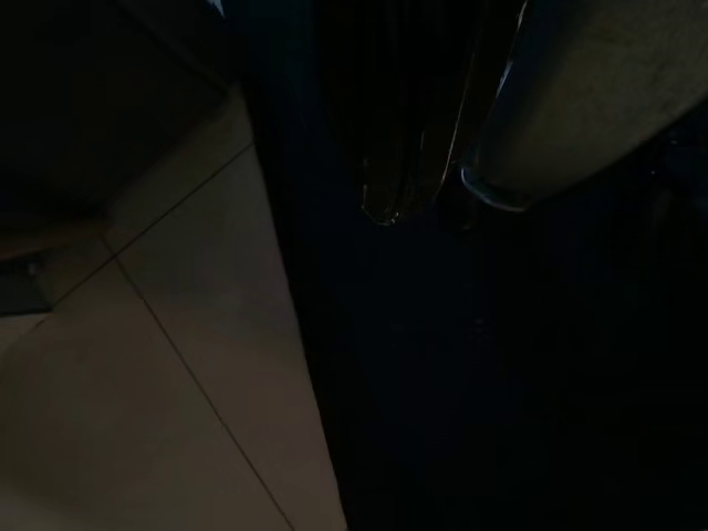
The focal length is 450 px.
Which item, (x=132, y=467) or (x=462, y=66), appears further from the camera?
(x=132, y=467)

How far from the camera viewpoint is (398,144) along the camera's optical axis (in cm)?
7.5

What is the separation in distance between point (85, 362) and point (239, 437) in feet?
1.074

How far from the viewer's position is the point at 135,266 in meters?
0.814

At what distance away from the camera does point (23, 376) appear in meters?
0.843

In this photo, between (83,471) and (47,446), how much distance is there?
8.5 centimetres

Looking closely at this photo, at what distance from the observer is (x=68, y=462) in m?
0.838

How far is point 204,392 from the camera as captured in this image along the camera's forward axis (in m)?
0.782

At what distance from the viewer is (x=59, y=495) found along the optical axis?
84.0 cm

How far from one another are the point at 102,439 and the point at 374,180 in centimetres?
93.8

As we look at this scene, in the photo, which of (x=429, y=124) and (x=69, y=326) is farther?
(x=69, y=326)

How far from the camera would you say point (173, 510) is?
0.799m

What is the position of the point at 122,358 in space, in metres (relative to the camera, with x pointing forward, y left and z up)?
(0.815, 0.424, -0.180)

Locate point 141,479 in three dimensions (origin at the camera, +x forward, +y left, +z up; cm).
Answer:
(80.9, 38.6, -39.8)

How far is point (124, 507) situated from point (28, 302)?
0.413 meters

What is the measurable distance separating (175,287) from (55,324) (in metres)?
0.252

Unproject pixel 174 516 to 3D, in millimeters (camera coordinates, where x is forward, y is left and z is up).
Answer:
(798, 322, -458)

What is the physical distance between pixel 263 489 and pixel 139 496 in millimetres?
247

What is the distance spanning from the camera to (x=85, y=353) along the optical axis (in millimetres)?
826

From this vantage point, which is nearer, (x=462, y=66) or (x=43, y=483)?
(x=462, y=66)

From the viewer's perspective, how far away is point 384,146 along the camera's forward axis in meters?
0.075
